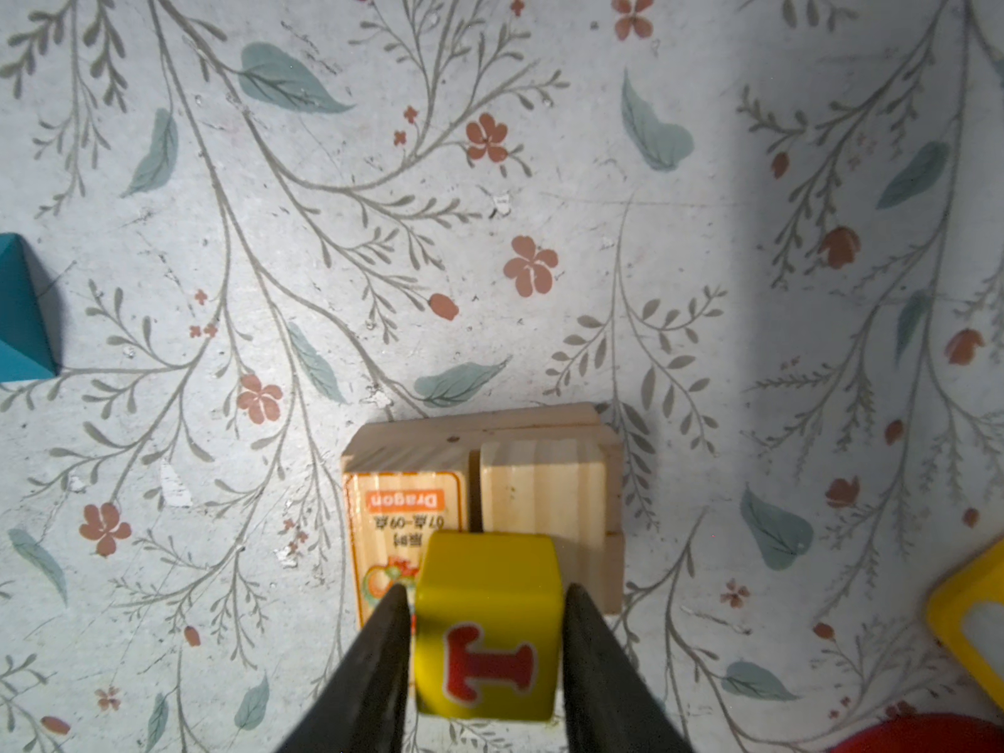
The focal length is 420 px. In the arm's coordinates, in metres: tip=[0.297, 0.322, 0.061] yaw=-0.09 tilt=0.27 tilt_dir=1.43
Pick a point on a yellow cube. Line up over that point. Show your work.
Yellow cube: pixel (488, 587)
Where the gripper would land: (483, 609)
Offset right in the picture ≈ 0.001 m
Offset up in the picture ≈ 0.012 m
Picture right, in the arm's axes = (cos(yaw), sin(yaw)) = (cos(-0.09), sin(-0.09)) = (0.996, -0.090)
Picture up, in the arm's axes = (-sin(yaw), cos(yaw)) = (0.090, 0.996)
Move = offset right × picture right + offset up × picture up = 0.001 × (0.996, -0.090) + 0.012 × (0.090, 0.996) = (0.002, 0.012) m
Target = tip + move = (0.297, 0.322) + (0.002, 0.012) = (0.299, 0.334) m
Distance to move = √(0.002² + 0.012²) = 0.012 m
Already lined up (within 0.02 m)? 0.012 < 0.02, so yes
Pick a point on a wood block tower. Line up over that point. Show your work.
Wood block tower: pixel (546, 481)
Where the gripper would land: (483, 609)
Offset right in the picture ≈ 0.015 m
Offset up in the picture ≈ 0.025 m
Picture right, in the arm's axes = (cos(yaw), sin(yaw)) = (cos(-0.09), sin(-0.09)) = (0.996, -0.090)
Picture up, in the arm's axes = (-sin(yaw), cos(yaw)) = (0.090, 0.996)
Move = offset right × picture right + offset up × picture up = 0.015 × (0.996, -0.090) + 0.025 × (0.090, 0.996) = (0.017, 0.024) m
Target = tip + move = (0.297, 0.322) + (0.017, 0.024) = (0.314, 0.346) m
Distance to move = √(0.017² + 0.024²) = 0.029 m
Already lined up (within 0.02 m)? 0.029 ≥ 0.02, so no
